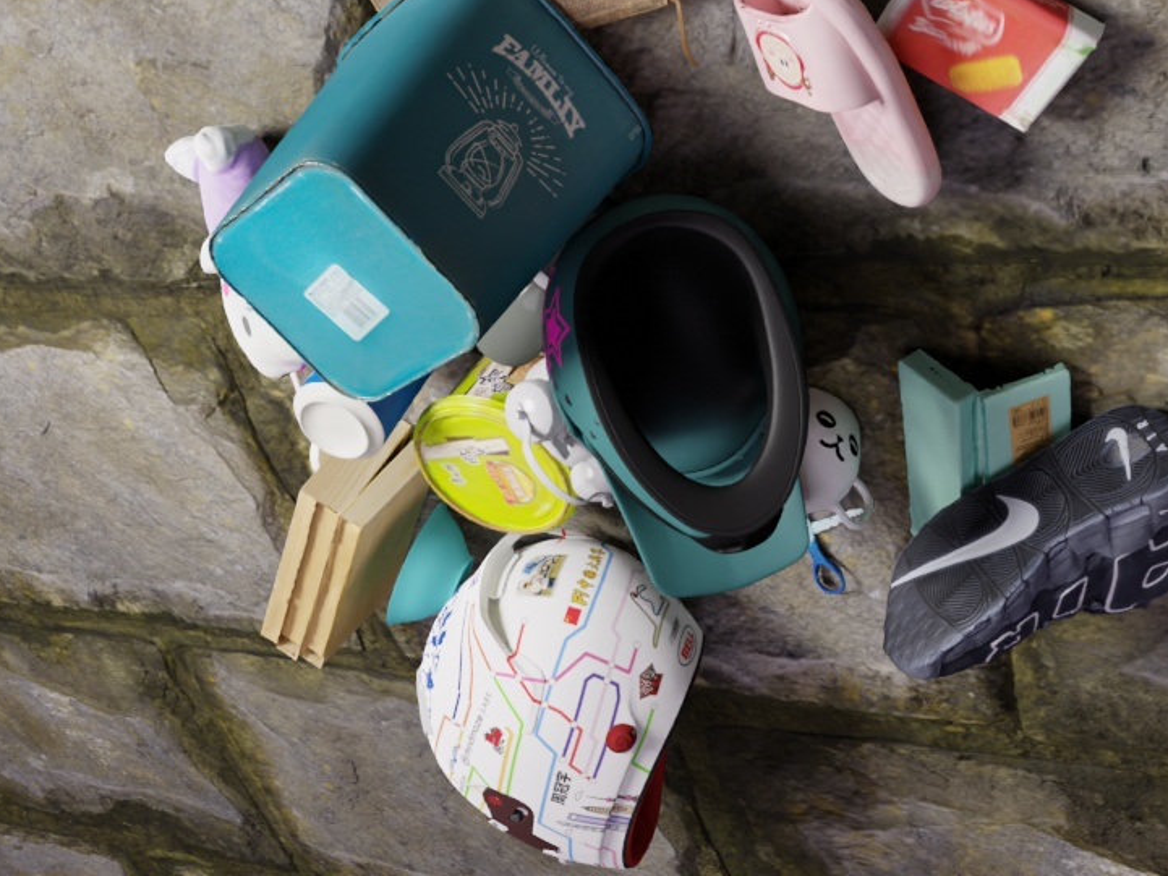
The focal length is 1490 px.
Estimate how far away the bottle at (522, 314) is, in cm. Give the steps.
Endpoints: (554, 261), (478, 351)
Actual size ≈ 9.0 cm
Apparent size = √((554 - 478)² + (351 - 261)²) = 118 px
Distance from the camera = focal length × actual size / apparent size = 1490 × 9.0 / 118 = 113.6 cm
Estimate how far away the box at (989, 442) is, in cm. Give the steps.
Endpoints: (915, 351), (915, 533)
Actual size ≈ 13.3 cm
Apparent size = 533 - 351 = 182 px
Distance from the camera = focal length × actual size / apparent size = 1490 × 13.3 / 182 = 108.9 cm
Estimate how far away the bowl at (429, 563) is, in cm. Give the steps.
Endpoints: (445, 504), (388, 624)
Actual size ≈ 12.2 cm
Apparent size = √((445 - 388)² + (624 - 504)²) = 133 px
Distance from the camera = focal length × actual size / apparent size = 1490 × 12.2 / 133 = 136.7 cm
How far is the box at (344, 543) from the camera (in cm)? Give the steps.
Endpoints: (396, 428), (323, 666)
Actual size ≈ 23.2 cm
Apparent size = √((396 - 323)² + (666 - 428)²) = 249 px
Distance from the camera = focal length × actual size / apparent size = 1490 × 23.2 / 249 = 138.8 cm
